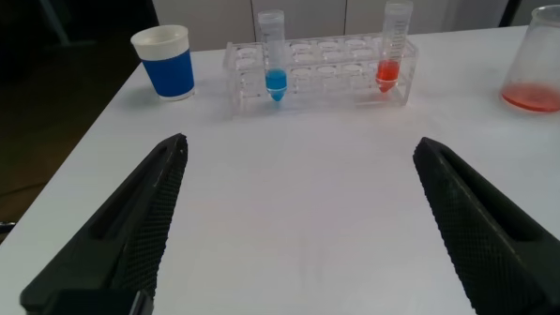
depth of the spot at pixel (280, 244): 261 millimeters
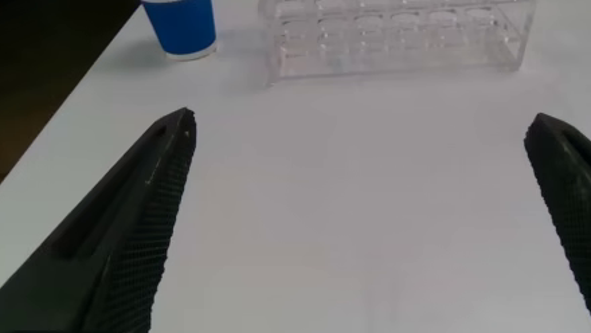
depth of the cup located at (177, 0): 409 millimeters
